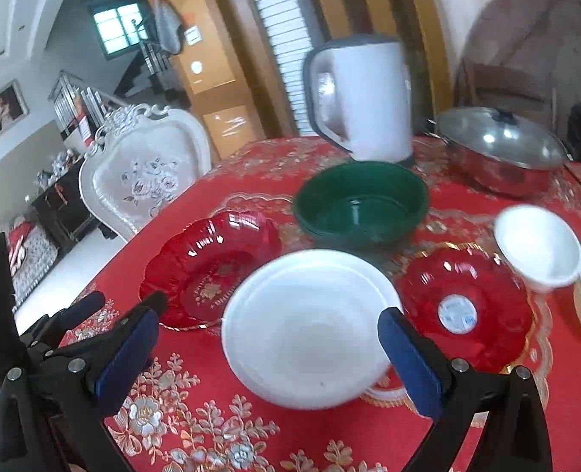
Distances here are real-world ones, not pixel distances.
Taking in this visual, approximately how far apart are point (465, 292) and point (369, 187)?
23.4cm

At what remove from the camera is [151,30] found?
2.733 metres

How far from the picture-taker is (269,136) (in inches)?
45.73

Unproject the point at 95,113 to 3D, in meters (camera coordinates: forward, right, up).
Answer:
(1.948, -1.970, 1.270)

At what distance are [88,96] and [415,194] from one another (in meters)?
2.981

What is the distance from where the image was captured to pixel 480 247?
0.288 meters

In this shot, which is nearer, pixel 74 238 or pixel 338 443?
pixel 338 443

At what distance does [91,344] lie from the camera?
4.16 inches

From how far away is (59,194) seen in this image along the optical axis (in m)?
2.170

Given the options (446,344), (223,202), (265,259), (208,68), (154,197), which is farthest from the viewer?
(208,68)

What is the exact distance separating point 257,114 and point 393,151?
2.666 feet

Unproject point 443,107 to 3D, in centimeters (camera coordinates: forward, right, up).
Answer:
(81.8, 60.9, 49.3)

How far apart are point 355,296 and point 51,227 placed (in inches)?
134.67

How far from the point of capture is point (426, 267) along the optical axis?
0.822 ft

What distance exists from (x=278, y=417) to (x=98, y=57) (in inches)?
196.87

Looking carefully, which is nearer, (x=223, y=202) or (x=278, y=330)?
(x=278, y=330)

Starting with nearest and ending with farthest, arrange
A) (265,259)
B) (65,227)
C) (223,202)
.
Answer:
(265,259)
(223,202)
(65,227)

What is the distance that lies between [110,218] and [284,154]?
0.638 meters

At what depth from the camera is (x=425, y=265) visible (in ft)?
0.825

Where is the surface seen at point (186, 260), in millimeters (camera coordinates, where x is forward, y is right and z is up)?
(359, -149, -36)

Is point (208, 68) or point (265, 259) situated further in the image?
point (208, 68)

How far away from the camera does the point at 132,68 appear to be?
3.178 metres

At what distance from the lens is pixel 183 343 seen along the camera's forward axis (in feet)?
0.963
